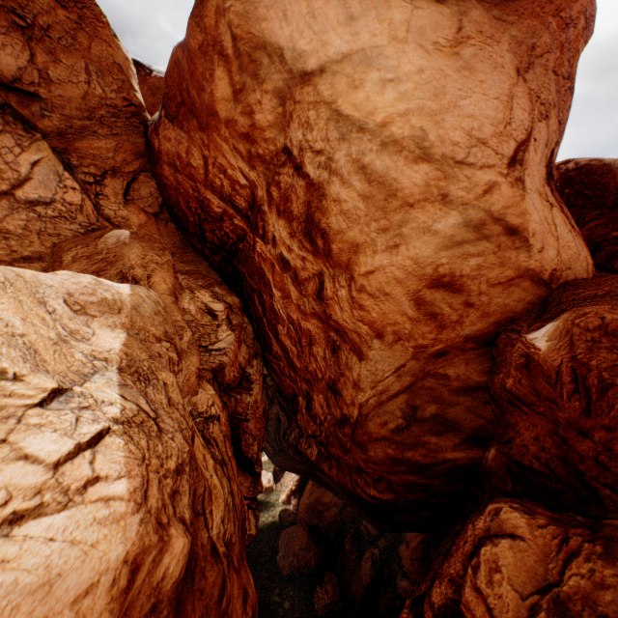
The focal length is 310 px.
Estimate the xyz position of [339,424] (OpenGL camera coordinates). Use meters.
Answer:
(1.28, -4.85, -12.99)

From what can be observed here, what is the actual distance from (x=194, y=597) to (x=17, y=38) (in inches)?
858

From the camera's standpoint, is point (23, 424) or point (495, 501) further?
point (495, 501)

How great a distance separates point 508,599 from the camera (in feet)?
22.4

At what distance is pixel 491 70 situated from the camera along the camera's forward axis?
1014 cm

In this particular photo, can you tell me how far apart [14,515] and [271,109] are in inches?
468

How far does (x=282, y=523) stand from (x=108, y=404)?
30.0 metres

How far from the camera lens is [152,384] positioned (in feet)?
24.7

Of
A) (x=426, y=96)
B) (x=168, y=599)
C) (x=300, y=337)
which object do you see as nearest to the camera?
(x=168, y=599)

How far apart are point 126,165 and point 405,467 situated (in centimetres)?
1941

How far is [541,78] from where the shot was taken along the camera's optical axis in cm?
1129

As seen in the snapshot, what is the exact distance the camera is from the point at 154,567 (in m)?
4.70

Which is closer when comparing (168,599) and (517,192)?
(168,599)

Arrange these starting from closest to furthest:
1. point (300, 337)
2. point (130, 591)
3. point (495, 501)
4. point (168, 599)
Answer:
point (130, 591), point (168, 599), point (495, 501), point (300, 337)

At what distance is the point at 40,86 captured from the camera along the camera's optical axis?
1400 cm

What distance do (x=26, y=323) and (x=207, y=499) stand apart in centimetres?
539

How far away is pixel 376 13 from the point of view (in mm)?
9336

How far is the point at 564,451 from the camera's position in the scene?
9266 mm

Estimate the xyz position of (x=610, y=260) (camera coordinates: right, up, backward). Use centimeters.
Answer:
(1884, 305, -1930)

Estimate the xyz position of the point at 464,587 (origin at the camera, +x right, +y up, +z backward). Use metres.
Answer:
(3.90, -6.97, -7.73)

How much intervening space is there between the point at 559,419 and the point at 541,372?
4.63 ft

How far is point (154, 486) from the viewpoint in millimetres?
5305

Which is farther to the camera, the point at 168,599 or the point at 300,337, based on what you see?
the point at 300,337
